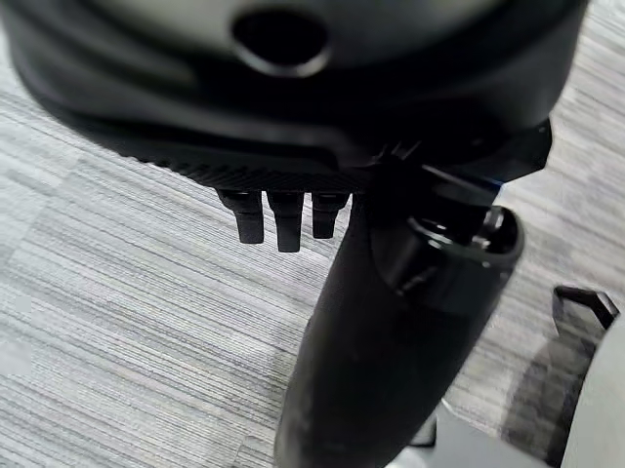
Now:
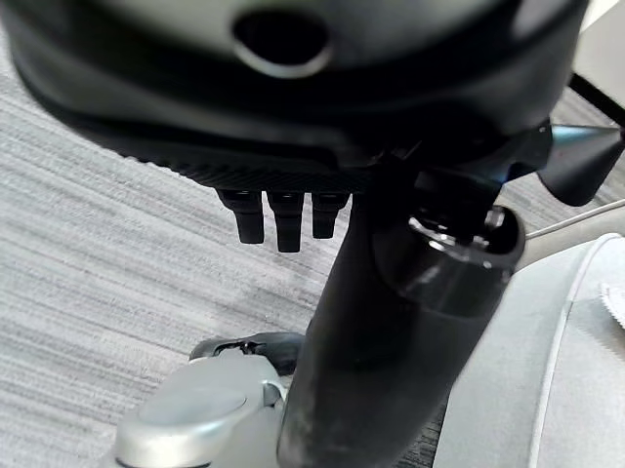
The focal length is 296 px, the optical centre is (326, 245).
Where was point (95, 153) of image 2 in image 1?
hidden
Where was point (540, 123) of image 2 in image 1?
on the gripper
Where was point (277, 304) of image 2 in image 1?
hidden
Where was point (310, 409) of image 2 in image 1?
on the gripper
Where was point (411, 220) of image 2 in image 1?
moved
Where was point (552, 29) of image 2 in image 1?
on the gripper
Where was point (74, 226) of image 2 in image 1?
[198, 243]
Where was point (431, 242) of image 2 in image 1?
moved
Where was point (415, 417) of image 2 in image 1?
on the gripper
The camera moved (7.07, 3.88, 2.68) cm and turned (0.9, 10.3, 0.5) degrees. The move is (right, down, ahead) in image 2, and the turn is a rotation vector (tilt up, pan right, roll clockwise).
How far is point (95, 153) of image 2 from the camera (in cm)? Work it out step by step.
In image 1: hidden, so can't triangulate
Estimated depth: about 50.6 cm
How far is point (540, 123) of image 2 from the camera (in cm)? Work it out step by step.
In image 1: it moves with the camera, so can't triangulate
Estimated depth: about 6.6 cm
